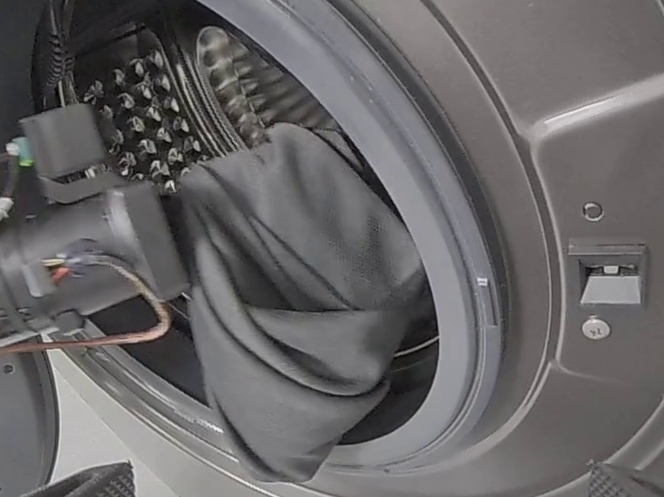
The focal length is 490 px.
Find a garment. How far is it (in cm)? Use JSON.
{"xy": [296, 301], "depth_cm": 21.6}
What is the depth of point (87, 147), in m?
0.21
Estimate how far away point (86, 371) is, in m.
0.39
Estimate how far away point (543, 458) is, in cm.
18.9
